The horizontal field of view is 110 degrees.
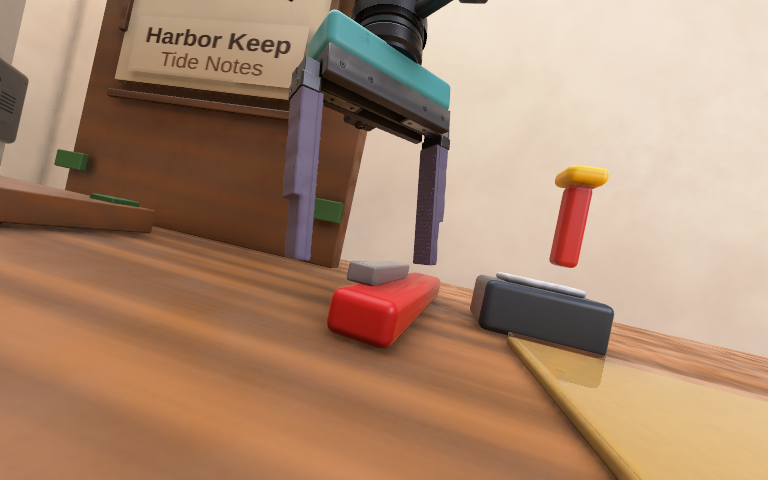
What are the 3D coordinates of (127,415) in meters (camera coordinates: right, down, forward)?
(-0.058, 0.040, 0.062)

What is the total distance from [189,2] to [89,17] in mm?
1605

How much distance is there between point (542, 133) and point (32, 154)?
222.8cm

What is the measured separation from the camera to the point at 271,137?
1.305ft

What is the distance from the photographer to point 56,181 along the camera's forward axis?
1.305m

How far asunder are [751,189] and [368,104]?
1263mm

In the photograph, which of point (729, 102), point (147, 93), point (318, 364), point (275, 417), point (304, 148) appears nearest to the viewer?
point (275, 417)

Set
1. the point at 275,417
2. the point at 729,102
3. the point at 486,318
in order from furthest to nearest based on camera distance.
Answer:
1. the point at 729,102
2. the point at 486,318
3. the point at 275,417

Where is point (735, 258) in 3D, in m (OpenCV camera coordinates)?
(1.057, 0.056, 0.813)

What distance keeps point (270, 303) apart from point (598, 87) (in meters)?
1.207

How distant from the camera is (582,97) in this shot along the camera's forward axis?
0.909 metres

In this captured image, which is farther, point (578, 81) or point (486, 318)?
point (578, 81)

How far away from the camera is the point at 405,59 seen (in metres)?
0.225

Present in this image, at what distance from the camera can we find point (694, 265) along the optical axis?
0.831 m

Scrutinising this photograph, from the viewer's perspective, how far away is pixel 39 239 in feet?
0.653

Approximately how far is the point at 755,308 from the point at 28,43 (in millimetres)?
2906

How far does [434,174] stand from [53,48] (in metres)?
2.068

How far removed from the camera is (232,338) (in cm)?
10.9

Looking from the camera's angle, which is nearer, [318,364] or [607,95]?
[318,364]

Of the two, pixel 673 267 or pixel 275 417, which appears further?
pixel 673 267

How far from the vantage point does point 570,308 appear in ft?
0.645

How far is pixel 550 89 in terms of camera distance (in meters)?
0.928

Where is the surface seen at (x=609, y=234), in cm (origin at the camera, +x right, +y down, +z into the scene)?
(73.0, -1.8, 87.6)
